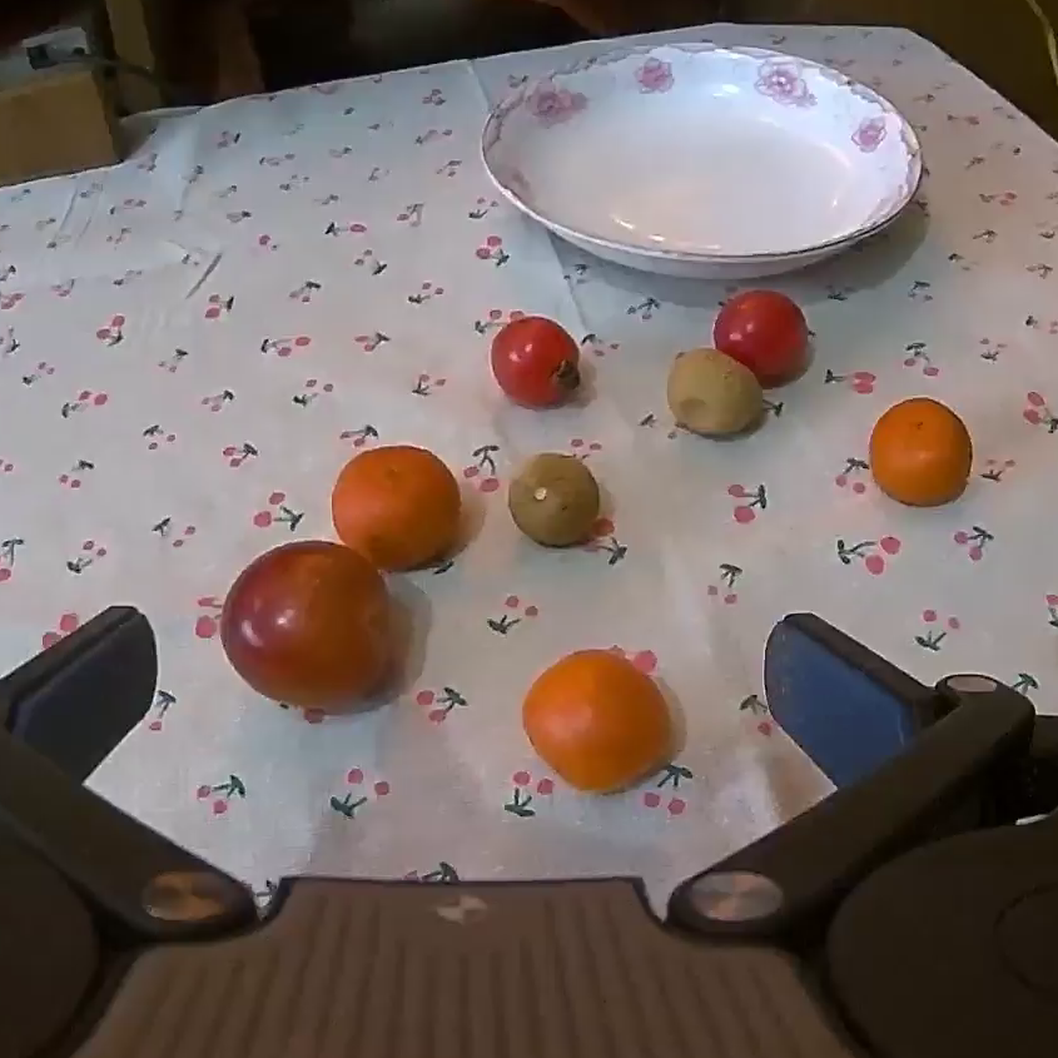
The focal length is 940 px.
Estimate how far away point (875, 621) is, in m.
0.229
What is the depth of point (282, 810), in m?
0.210
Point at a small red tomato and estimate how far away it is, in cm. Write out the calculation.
Location: (531, 349)
Opposite edges: (535, 317), (535, 407)
Size in pixels = 407 - 317 = 90 px
Real size: about 2.9 cm
Depth = focal length * real size / size in pixels = 940 * 2.9 / 90 = 30.3 cm
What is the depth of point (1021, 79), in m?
0.535
